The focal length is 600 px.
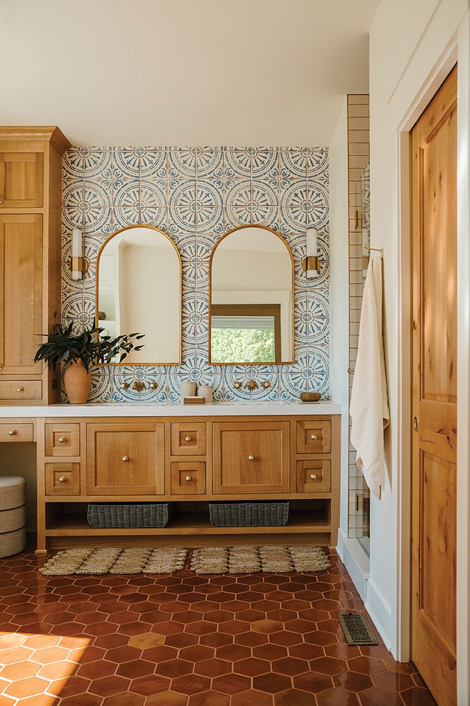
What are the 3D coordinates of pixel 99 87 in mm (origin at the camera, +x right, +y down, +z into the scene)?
(-781, -1521, 3459)

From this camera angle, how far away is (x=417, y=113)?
2.21m

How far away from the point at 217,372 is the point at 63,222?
1.55m

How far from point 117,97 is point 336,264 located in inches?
67.9

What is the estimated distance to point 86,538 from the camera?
390 centimetres

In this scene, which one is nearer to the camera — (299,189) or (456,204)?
(456,204)

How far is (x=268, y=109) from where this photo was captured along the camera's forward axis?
3.75m

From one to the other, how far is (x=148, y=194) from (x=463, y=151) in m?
3.05

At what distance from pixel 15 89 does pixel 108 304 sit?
148cm

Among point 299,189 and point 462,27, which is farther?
point 299,189

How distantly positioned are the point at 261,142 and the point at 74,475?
2.61m

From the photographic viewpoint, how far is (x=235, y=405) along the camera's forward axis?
3.81m

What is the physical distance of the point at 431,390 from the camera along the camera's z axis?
213cm

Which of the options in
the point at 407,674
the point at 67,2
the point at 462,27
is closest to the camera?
the point at 462,27

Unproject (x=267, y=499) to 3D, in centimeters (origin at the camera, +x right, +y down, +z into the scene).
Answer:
(21, 93, 382)

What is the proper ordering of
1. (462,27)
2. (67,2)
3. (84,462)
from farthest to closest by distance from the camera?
(84,462) > (67,2) > (462,27)

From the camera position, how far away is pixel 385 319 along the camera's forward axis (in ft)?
8.50

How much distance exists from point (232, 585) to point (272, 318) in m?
1.88

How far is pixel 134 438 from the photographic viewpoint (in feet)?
12.4

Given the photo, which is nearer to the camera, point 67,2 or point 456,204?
point 456,204

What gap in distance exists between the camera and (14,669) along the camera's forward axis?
2.31 m

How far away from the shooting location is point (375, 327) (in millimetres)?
2570

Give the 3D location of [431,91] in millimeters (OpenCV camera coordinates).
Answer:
(666, -884, 2043)
